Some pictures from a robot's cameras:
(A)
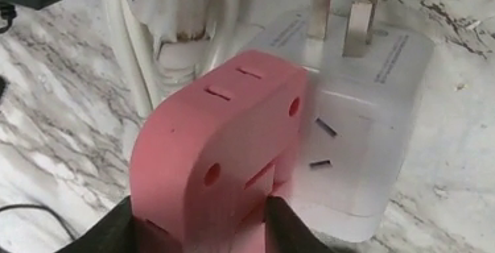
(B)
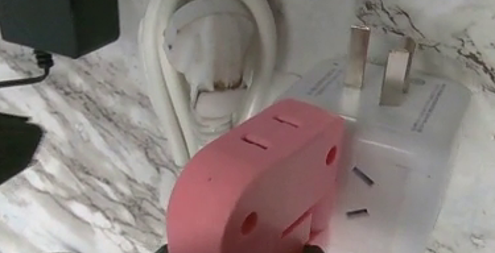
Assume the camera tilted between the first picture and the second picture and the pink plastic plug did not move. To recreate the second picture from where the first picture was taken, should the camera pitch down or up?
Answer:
Up.
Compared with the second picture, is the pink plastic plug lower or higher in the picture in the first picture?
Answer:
Higher.
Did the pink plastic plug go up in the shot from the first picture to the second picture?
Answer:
No.
